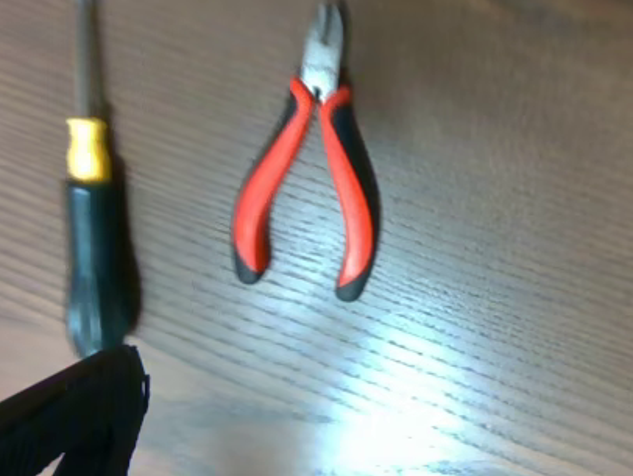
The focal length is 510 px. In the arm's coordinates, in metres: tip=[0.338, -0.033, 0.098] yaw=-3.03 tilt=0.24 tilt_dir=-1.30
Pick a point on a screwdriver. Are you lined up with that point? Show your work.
Screwdriver: at (97, 319)
Where the gripper would land: (402, 224)
Error right in the image ≈ -0.119 m
Error up in the image ≈ -0.037 m
Image right, in the arm's axes = (cos(yaw), sin(yaw)) = (cos(-3.03), sin(-3.03)) = (-0.994, -0.111)
Image up, in the arm's axes = (-sin(yaw), cos(yaw)) = (0.111, -0.994)
Move = error right × image right + error up × image up = -0.119 × (-0.994, -0.111) + (-0.037) × (0.111, -0.994) = (0.114, 0.050) m
Target = tip + move = (0.338, -0.033) + (0.114, 0.050) = (0.452, 0.017) m
Distance to move = √(0.114² + 0.050²) = 0.124 m
Lined up (within 0.02 m)? 0.124 ≥ 0.02, so no
